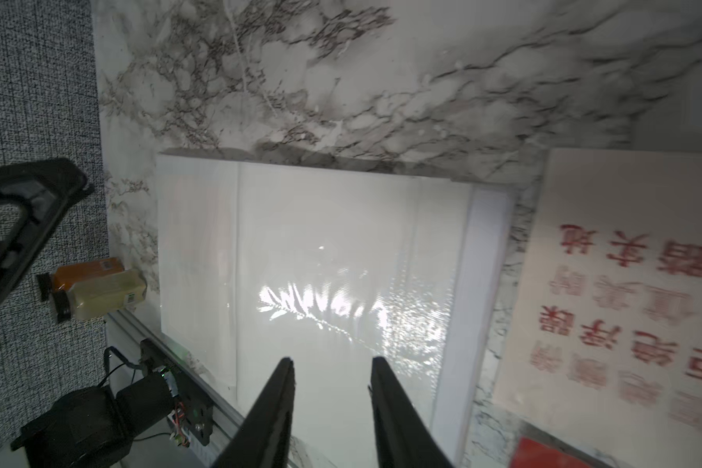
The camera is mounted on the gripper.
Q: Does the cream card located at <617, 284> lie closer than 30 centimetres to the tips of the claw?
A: yes
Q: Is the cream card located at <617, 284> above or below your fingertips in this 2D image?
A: above
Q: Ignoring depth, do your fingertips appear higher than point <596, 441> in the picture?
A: yes
